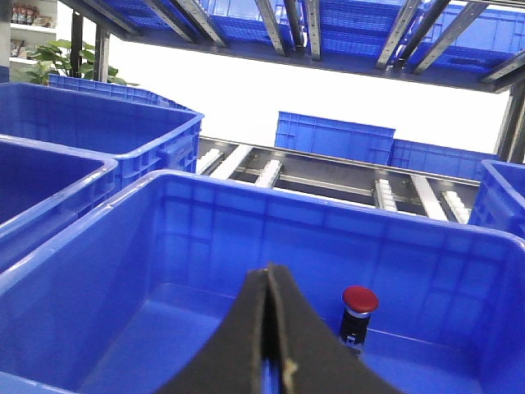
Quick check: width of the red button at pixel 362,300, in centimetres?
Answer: Probably around 3.7 centimetres.
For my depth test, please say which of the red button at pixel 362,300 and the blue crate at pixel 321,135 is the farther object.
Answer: The blue crate is more distant.
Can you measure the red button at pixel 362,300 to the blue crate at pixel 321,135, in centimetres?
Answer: Estimated: 77.3 centimetres.
